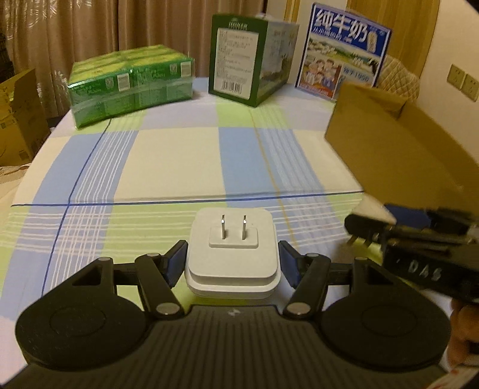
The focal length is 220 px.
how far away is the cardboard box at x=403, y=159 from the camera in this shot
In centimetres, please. 23.1 cm.
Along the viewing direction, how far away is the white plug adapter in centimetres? 12.6 cm.
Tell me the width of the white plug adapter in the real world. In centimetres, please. 5.4 cm.
